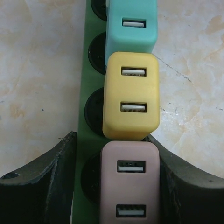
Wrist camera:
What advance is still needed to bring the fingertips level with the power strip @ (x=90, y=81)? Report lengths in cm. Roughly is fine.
3 cm.
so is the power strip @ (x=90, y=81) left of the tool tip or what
Yes.
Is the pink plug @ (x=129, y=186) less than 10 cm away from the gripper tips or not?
Yes.
